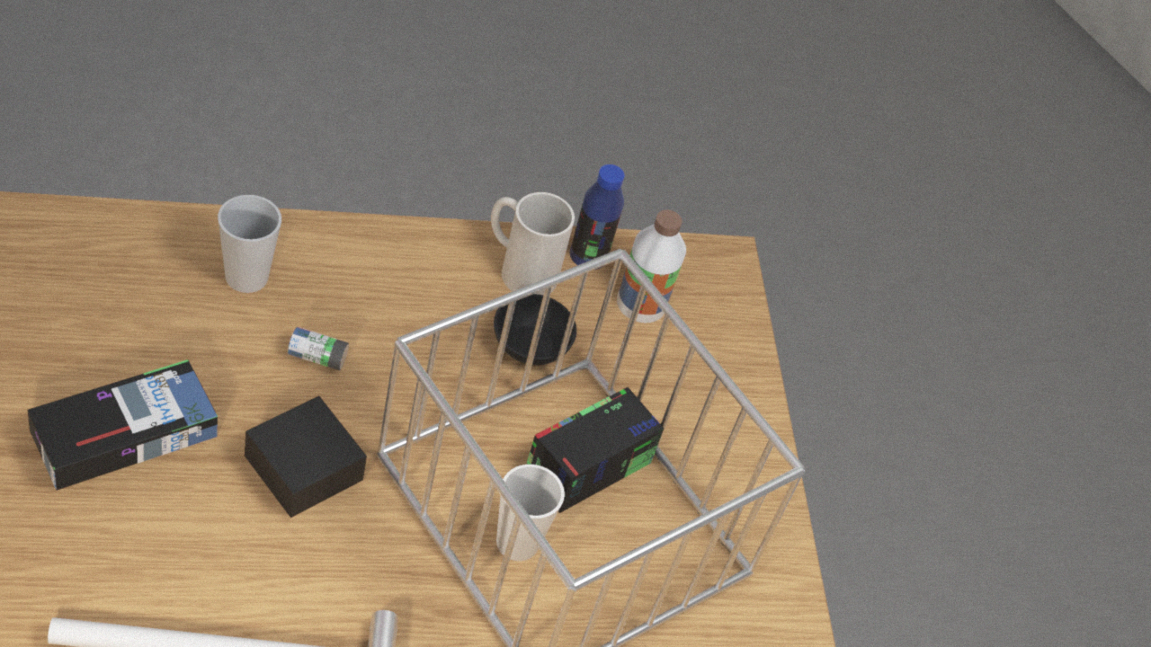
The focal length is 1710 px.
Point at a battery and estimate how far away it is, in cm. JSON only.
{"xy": [318, 348], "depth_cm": 190.2}
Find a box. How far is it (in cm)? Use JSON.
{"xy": [122, 424], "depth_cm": 178.1}
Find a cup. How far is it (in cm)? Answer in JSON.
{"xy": [248, 241], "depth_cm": 188.7}
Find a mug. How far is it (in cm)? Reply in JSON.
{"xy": [533, 238], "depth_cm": 196.5}
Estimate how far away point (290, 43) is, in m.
3.571
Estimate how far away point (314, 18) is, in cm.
363.3
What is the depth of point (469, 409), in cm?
191.2
